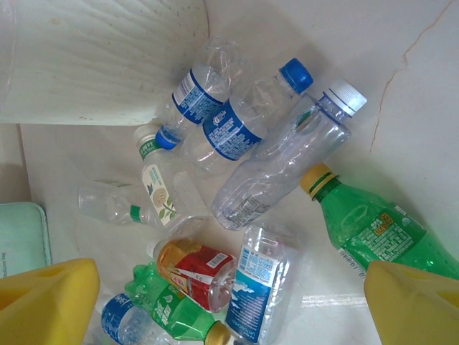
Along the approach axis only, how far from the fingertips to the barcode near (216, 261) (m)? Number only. 0.169
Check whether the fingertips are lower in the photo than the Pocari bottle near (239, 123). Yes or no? Yes.
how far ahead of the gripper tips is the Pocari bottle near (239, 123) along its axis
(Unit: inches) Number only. 7.7
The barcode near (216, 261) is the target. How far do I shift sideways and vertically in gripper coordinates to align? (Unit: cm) left by 1.6, down by 15.9
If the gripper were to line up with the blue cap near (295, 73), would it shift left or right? right
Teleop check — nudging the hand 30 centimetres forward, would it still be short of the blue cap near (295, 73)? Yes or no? No.
